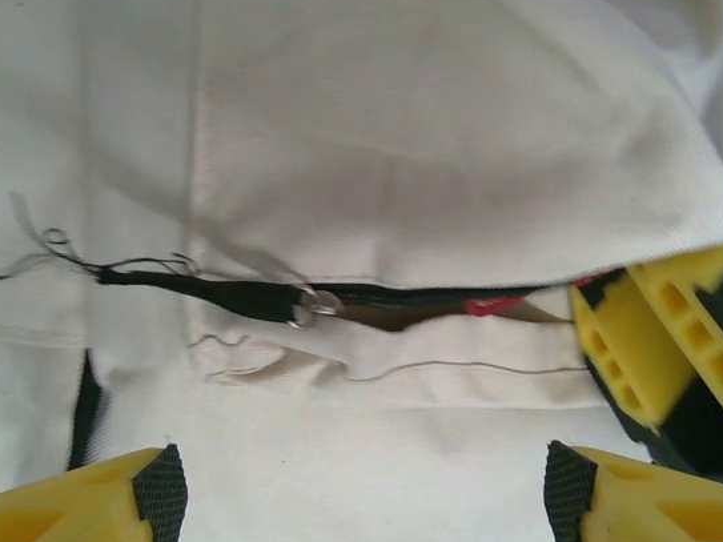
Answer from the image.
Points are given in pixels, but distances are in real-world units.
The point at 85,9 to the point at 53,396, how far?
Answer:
Somewhere around 11.9 cm.
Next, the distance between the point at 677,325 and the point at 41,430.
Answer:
approx 20.2 cm
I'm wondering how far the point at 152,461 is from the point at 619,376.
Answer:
Somewhere around 17.0 cm.
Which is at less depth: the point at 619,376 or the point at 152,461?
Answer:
I'd say the point at 152,461.
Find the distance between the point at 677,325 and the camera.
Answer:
I'd say 15.4 cm.
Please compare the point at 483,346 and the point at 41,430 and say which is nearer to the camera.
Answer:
It's the point at 41,430.
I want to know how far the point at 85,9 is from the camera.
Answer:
Close to 14.8 cm.
